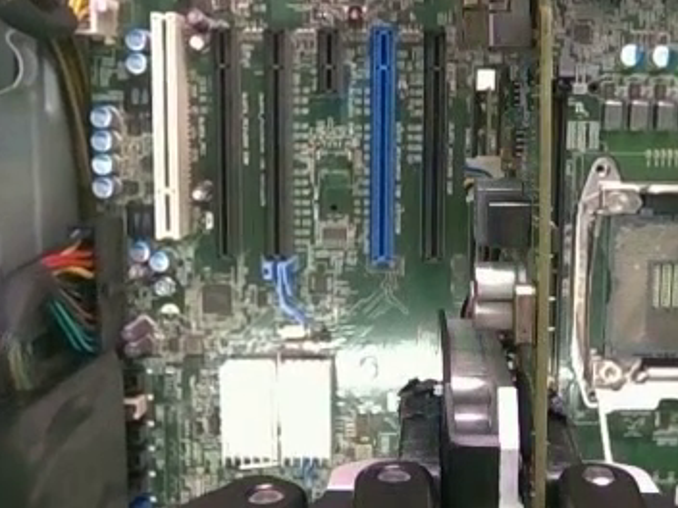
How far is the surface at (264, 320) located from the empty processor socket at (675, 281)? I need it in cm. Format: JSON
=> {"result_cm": 17}
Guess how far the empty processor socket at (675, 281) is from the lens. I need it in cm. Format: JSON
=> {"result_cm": 29}
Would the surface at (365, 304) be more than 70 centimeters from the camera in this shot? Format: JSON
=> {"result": false}
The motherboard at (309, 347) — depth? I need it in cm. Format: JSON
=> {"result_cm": 32}
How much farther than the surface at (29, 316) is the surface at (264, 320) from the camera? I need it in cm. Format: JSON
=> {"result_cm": 5}
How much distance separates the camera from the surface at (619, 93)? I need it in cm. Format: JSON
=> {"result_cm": 28}
